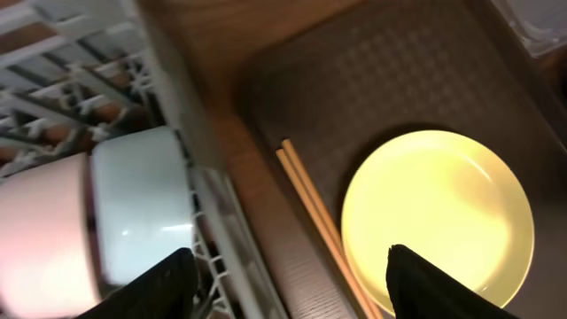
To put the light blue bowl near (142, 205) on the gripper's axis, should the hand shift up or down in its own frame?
down
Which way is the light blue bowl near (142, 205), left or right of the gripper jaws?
left
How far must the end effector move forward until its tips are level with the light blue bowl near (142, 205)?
approximately 0.069 m
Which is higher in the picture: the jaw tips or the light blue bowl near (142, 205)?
the light blue bowl near (142, 205)
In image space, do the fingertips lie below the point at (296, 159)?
yes
